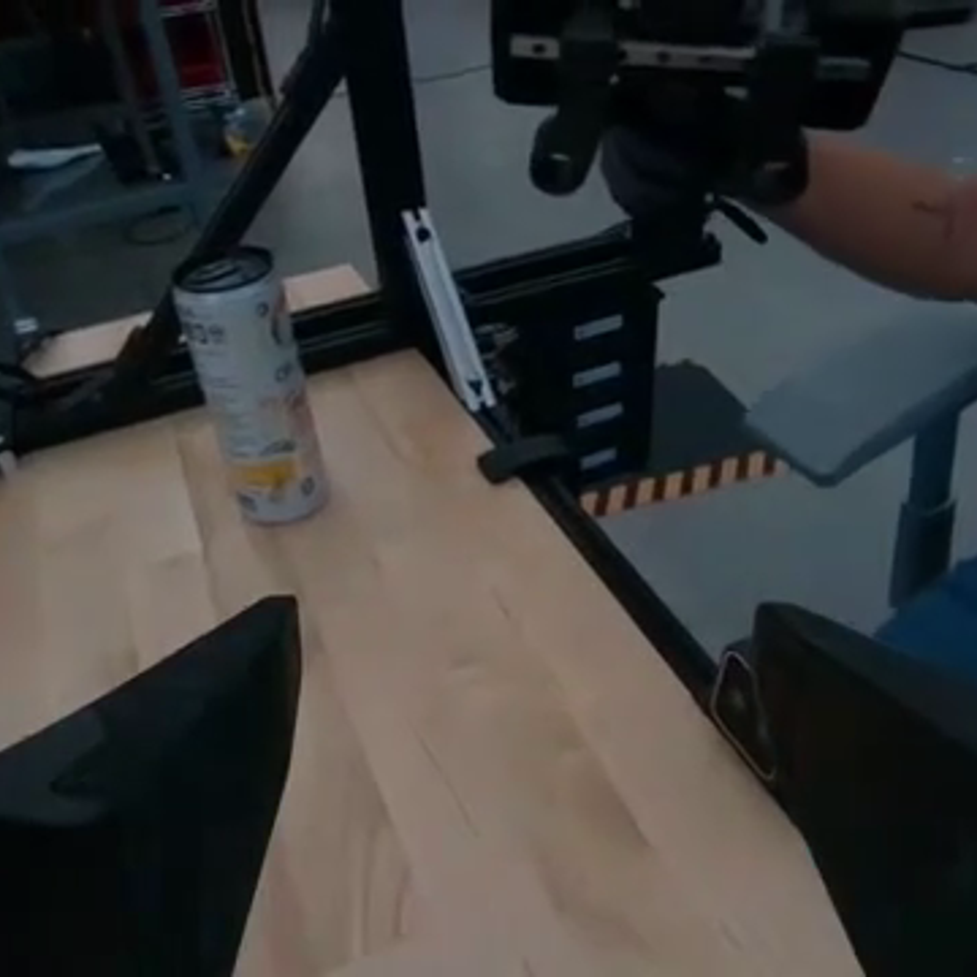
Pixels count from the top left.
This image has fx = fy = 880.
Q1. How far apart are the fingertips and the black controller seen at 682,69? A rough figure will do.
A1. 13 inches

